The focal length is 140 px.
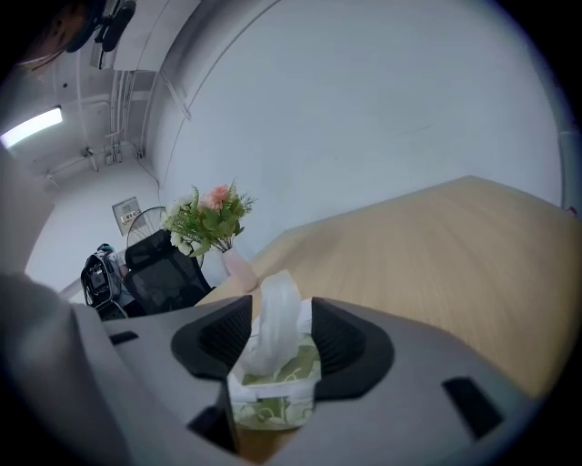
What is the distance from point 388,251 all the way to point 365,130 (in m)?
0.509

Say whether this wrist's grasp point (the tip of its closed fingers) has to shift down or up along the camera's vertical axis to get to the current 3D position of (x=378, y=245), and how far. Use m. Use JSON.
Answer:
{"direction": "up", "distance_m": 0.024}

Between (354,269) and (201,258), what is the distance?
1186 millimetres

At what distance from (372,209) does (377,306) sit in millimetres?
431

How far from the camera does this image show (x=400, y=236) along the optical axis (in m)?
0.255

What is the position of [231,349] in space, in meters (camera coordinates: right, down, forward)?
(-0.033, 0.071, 0.065)

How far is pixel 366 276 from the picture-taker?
21.3 cm

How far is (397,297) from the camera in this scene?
146 millimetres

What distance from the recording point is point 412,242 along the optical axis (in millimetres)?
217

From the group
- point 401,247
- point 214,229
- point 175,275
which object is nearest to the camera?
point 401,247

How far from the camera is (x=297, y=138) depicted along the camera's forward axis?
0.590m

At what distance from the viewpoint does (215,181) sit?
3.337 ft

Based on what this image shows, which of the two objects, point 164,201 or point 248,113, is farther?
point 164,201

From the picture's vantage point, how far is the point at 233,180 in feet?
3.005

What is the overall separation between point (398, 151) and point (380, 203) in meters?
0.227

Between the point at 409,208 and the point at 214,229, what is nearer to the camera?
the point at 214,229

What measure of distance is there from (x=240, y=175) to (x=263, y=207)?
0.276m

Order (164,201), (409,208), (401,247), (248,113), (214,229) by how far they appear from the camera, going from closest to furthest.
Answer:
1. (401,247)
2. (214,229)
3. (409,208)
4. (248,113)
5. (164,201)

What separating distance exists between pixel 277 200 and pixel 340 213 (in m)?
0.364

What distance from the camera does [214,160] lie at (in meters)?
0.934

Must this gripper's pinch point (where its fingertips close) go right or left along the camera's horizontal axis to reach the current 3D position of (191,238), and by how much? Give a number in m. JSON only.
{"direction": "left", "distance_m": 0.236}

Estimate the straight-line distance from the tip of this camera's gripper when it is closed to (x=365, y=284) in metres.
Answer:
0.168

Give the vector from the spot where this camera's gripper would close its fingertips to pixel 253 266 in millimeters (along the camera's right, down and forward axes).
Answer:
(-123, 81, 416)

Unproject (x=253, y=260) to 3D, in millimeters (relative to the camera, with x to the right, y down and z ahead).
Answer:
(-144, 125, 584)

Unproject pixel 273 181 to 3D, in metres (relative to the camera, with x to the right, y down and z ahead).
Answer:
(-0.074, -0.291, 0.757)

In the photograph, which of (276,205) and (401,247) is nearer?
(401,247)

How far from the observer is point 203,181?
3.654 ft
